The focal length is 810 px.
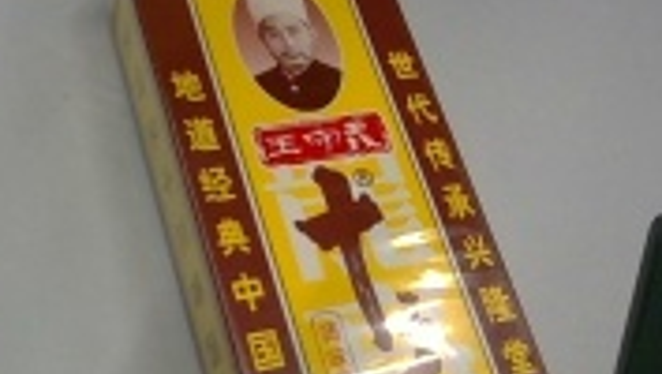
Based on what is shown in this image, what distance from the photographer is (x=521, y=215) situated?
203mm

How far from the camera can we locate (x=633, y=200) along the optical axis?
21.8cm

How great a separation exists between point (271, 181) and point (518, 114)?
0.087 metres

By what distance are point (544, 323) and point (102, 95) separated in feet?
0.364

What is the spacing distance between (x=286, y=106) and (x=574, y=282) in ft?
0.272

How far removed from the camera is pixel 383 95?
0.571ft

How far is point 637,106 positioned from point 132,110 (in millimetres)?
136

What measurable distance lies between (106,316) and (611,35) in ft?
0.536

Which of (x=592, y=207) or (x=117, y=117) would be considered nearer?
(x=117, y=117)

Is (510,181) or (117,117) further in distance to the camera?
(510,181)

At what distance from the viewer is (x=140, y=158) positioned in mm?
174

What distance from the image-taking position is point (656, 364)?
0.092 metres

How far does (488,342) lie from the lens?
0.154m

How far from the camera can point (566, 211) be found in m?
0.208

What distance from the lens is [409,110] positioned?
0.572 ft

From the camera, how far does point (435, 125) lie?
0.175m

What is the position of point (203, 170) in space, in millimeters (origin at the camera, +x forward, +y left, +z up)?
(150, 24, 3)

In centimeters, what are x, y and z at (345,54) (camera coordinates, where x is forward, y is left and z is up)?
(17.6, -0.2, 2.7)

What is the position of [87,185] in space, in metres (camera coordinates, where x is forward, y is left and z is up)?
(0.166, 0.051, 0.001)

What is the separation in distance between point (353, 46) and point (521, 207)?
0.059 m

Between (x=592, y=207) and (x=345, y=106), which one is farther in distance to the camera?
(x=592, y=207)
